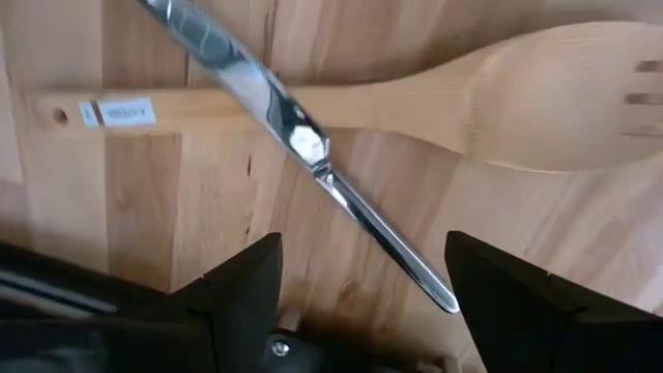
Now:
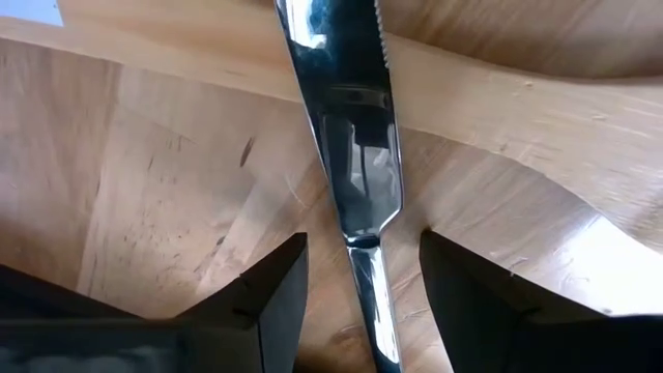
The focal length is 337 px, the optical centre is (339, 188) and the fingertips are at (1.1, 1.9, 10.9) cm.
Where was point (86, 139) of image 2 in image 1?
[169, 180]
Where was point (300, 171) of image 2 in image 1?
[280, 168]
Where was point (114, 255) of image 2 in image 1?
[190, 258]
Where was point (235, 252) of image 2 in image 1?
[258, 235]
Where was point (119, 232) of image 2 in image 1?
[191, 240]
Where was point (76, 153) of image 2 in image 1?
[163, 191]
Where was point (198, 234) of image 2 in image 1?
[234, 229]
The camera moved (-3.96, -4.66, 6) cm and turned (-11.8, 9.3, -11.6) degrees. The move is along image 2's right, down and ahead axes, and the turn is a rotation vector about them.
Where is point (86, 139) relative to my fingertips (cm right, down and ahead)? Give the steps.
Match in image 1: (169, 180)
Lens distortion: small
Corrected for the turn = (169, 180) rotated by (11.8, -9.3, 11.6) degrees = (99, 59)
Parallax in y = 59 - 139 = -80 px
Pixels from centre = 59 - 188 = -129 px
Depth = (focal length × move down - pixels from centre × move ahead) / parallax = (337 × (-4.66) - (-129) × 6) / (-80) = (-1570.42 - (-774)) / (-80) = -796.42 / (-80) = 10.0 cm
Right of the camera = (x - centre x) × depth / focal length = (86 - 339) × 10.0 / 337 = -7.5 cm
Down from the camera = (y - centre y) × depth / focal length = (139 - 188) × 10.0 / 337 = -1.5 cm
From the fingertips = (right, down, depth) - fingertips = (-7.5, -1.5, 10.0) - (1.1, 1.9, 10.9) = (-8.6, -3.4, -0.9) cm
Between the fingers? no
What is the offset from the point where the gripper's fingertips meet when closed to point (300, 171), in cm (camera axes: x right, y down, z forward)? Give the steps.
Match in image 1: (280, 168)
Lens distortion: small
Corrected for the turn = (280, 168) rotated by (11.8, -9.3, 11.6) degrees = (231, 76)
Parallax in y = 76 - 171 = -95 px
Pixels from centre = 76 - 188 = -112 px
Depth = (focal length × move down - pixels from centre × move ahead) / parallax = (337 × (-4.66) - (-112) × 6) / (-95) = (-1570.42 - (-672)) / (-95) = -898.42 / (-95) = 9.5 cm
Right of the camera = (x - centre x) × depth / focal length = (300 - 339) × 9.5 / 337 = -1.1 cm
Down from the camera = (y - centre y) × depth / focal length = (171 - 188) × 9.5 / 337 = -0.5 cm
From the fingertips = (right, down, depth) - fingertips = (-1.1, -0.5, 9.5) - (1.1, 1.9, 10.9) = (-2.2, -2.4, -1.4) cm
Between the fingers? no
